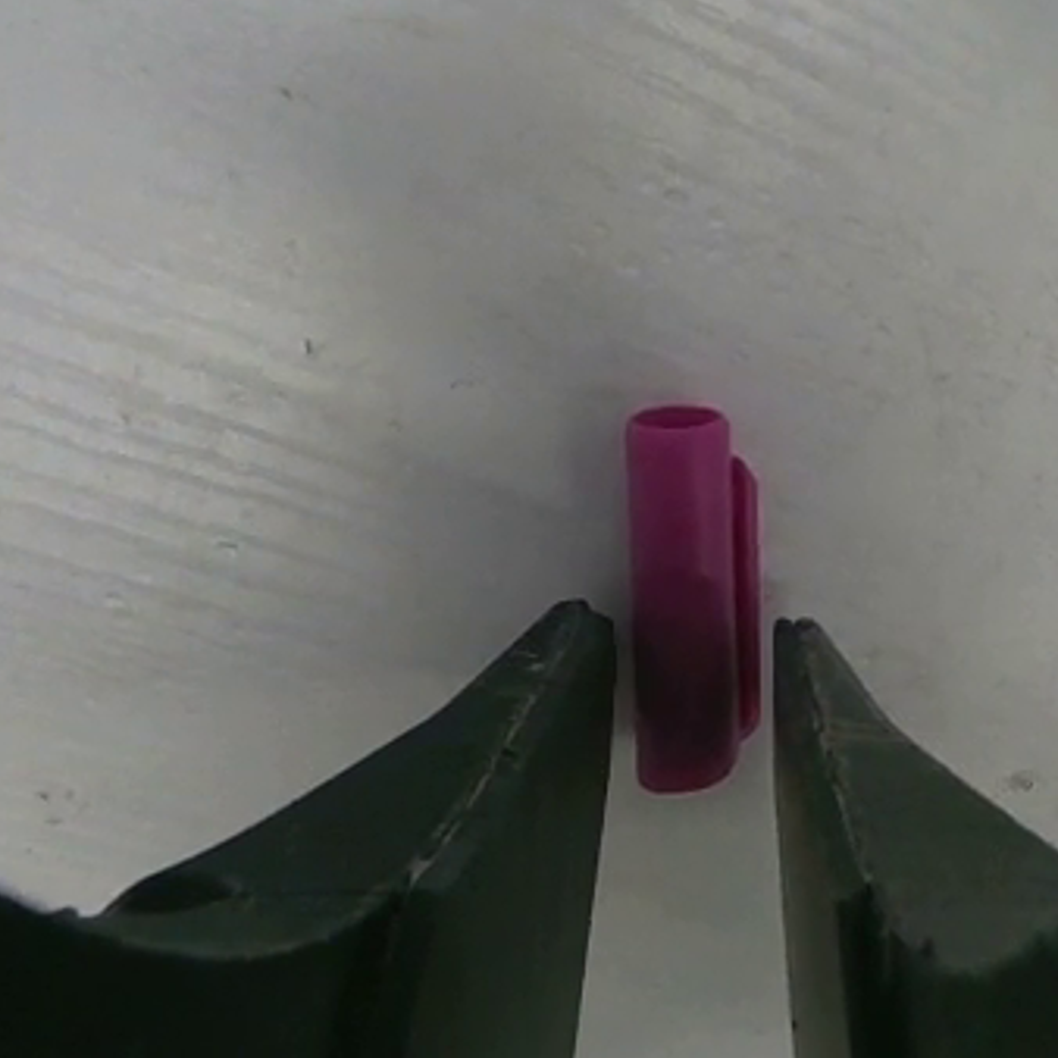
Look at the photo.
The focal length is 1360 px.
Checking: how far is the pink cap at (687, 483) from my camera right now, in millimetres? Approx. 140 mm.
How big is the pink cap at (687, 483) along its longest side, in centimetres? Approx. 4.3 cm.
